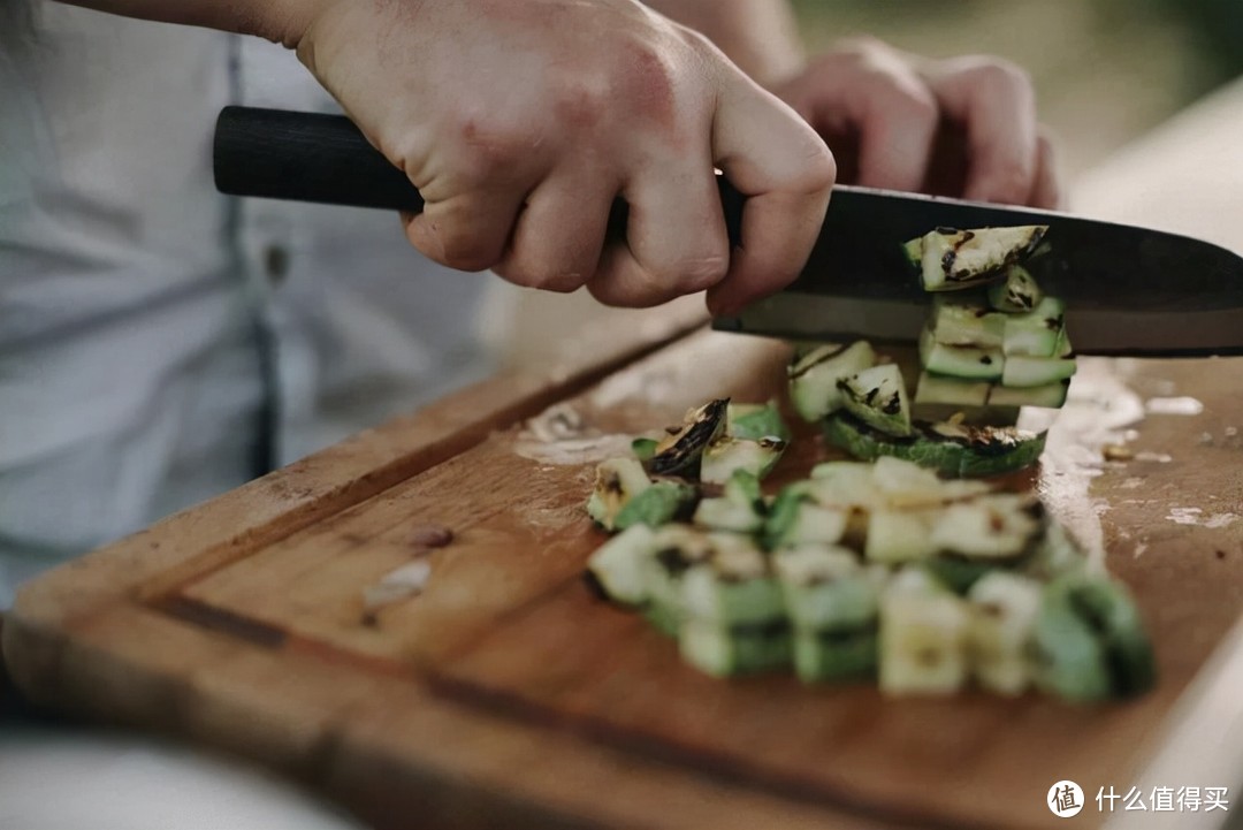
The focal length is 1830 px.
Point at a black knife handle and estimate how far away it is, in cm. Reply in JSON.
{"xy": [336, 162], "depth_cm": 45.0}
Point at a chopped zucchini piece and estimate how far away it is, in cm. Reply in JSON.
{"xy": [942, 444], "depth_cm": 45.9}
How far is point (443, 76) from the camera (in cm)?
41.0
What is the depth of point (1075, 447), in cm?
48.6
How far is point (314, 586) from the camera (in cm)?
41.2
